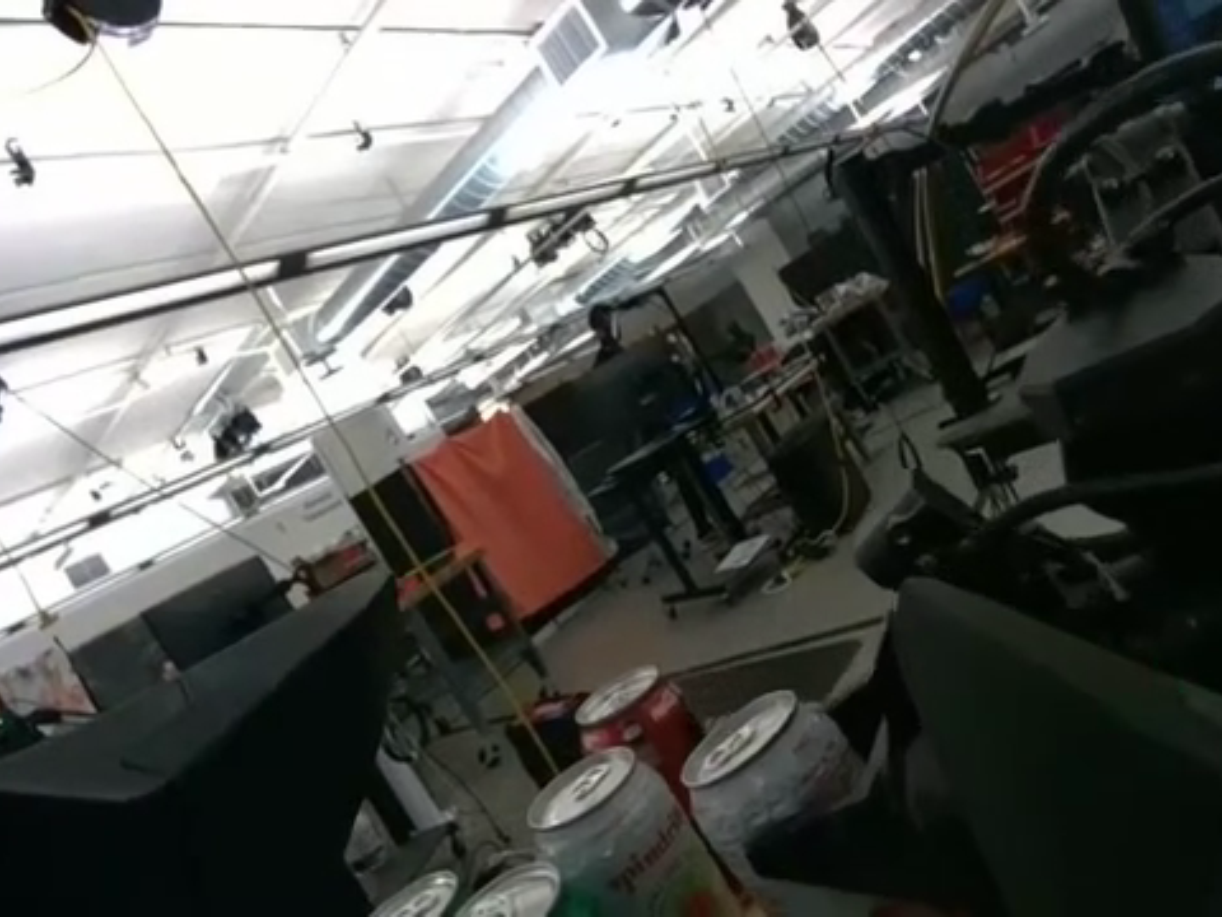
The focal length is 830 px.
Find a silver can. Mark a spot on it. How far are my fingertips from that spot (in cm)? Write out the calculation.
Where the fingertips would meet: at (651, 610), depth ≈ 11.0 cm
Silver can: at (775, 767), depth ≈ 29.2 cm
Ahead = object depth − fingertip depth = 29.2 − 11.0 = 18.2 cm
Right of the fingertips ≈ 6.1 cm
Down from the fingertips ≈ 8.8 cm
Straight-line distance = √(ahead² + right² + down²) = √(18.2² + 6.1² + 8.8²) = 21.1 cm
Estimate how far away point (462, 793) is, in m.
3.522
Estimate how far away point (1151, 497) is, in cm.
22.7
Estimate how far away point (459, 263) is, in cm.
481.2
